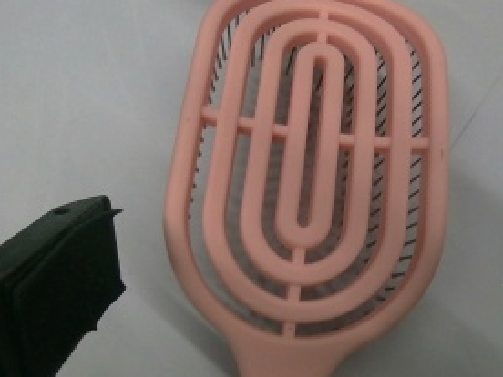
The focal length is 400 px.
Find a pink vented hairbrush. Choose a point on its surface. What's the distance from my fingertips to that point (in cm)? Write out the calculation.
Where the fingertips would meet: at (309, 221), depth: about 11.2 cm
Pink vented hairbrush: at (263, 144), depth: about 10.9 cm
Forward = object depth - fingertip depth = 10.9 - 11.2 = -0.3 cm
Right of the fingertips: about -1.3 cm
Down from the fingertips: about -2.1 cm
Distance = sqrt(forward^2 + right^2 + down^2) = sqrt((-0.3)^2 + (-1.3)^2 + (-2.1)^2) = 2.5 cm
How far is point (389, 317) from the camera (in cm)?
10.1
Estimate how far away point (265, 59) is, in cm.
11.6
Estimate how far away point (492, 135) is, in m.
0.142
